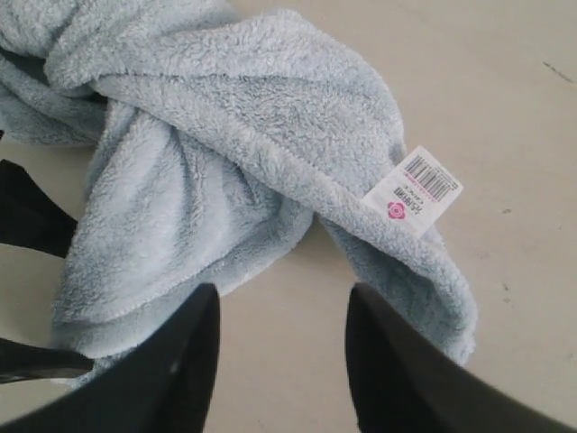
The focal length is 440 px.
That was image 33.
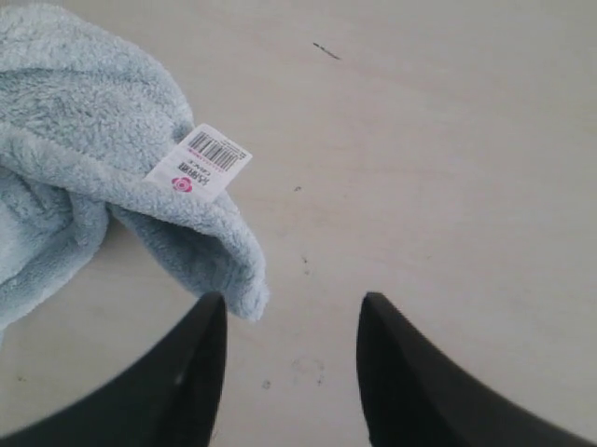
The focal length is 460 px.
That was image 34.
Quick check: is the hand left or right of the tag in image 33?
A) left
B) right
A
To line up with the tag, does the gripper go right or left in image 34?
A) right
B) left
B
